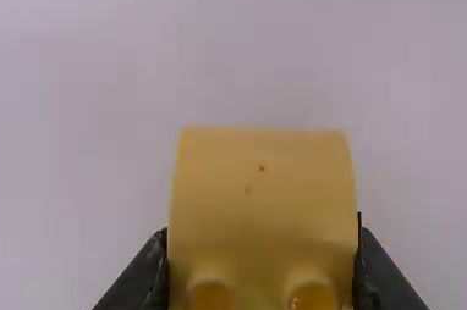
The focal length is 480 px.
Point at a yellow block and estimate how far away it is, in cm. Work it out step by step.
Pixel: (263, 233)
Edges: (169, 250), (355, 250)
Apparent size = 355 - 169 = 186 px
Physical size ≈ 3.2 cm
Depth = focal length * physical size / apparent size = 480 * 3.2 / 186 = 8.3 cm
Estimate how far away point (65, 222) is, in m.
0.193
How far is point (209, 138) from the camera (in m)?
0.094
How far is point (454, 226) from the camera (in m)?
0.177
